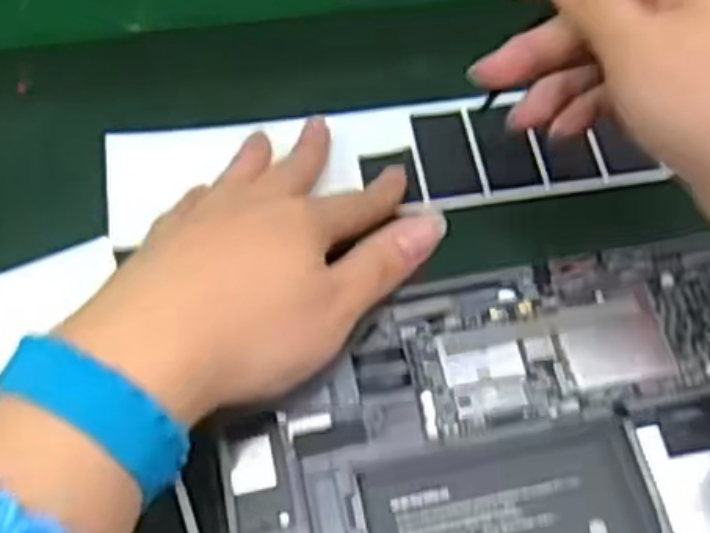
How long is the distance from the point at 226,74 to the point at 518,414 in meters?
0.23

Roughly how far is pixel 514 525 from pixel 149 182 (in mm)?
213

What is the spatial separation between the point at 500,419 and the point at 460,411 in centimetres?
1.4

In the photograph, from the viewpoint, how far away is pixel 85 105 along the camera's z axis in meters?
0.46

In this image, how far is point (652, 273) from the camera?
377 mm

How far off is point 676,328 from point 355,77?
0.20 meters

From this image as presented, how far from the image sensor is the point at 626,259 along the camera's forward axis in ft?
1.24

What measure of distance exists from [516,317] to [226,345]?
4.46 inches

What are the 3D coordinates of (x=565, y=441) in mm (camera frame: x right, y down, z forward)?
(73, 60, 345)

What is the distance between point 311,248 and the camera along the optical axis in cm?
35.4

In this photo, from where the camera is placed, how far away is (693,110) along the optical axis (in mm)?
302

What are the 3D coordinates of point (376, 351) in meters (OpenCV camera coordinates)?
(0.009, 0.030, 0.363)

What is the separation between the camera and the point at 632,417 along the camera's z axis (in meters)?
0.35

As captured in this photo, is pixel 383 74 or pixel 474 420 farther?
pixel 383 74

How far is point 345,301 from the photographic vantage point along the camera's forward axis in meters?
0.35

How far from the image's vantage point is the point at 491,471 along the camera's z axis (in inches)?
13.33

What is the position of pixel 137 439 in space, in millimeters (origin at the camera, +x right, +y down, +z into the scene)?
(-61, 48, 288)

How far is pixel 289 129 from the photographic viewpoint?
17.56 inches

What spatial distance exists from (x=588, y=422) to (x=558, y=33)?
137 mm
